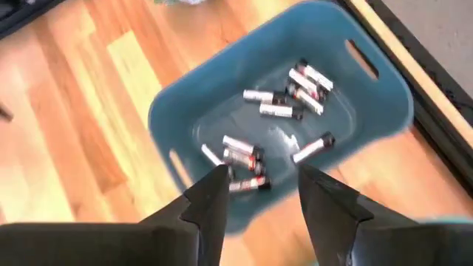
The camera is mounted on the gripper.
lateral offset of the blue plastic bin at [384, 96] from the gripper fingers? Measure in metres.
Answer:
Right: 0.117 m
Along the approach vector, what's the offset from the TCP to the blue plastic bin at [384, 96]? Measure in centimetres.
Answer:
11.5 cm
